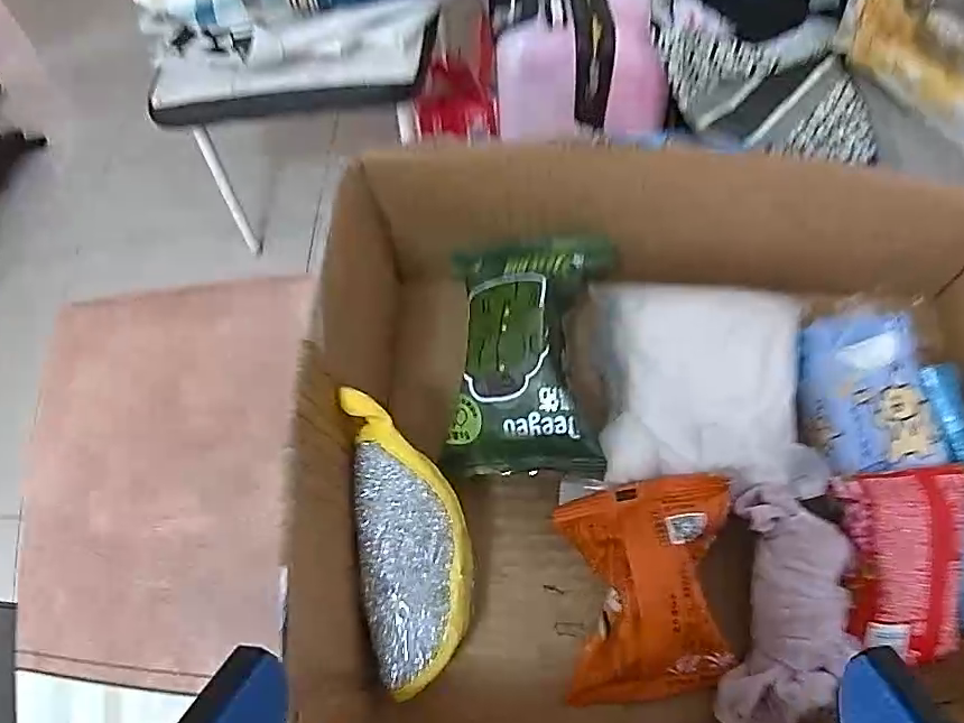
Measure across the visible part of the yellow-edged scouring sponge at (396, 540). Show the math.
True span: about 4.8 cm
Edge pixels: (356, 545), (469, 532)
Apparent span = sqrt((469 - 356)^2 + (545 - 532)^2) = 114 px
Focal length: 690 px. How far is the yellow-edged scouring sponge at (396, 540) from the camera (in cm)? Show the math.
Depth = focal length * true span / apparent span = 690 * 4.8 / 114 = 29.1 cm
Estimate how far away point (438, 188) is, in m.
0.290
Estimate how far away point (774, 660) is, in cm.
28.3
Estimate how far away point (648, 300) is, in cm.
31.5
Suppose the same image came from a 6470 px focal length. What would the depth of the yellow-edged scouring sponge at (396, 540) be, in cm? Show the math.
Depth = focal length * true span / apparent span = 6470 * 4.8 / 114 = 272.4 cm
